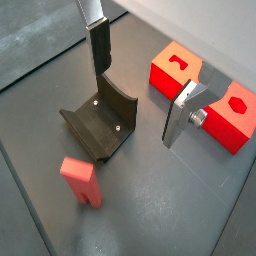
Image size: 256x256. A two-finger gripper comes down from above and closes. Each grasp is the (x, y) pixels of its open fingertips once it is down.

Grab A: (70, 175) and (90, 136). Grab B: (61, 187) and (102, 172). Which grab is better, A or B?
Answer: B

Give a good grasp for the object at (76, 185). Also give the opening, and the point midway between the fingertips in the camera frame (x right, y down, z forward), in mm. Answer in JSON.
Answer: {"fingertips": [[70, 204], [92, 159]], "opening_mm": 55, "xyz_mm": [-61, 56, 221]}

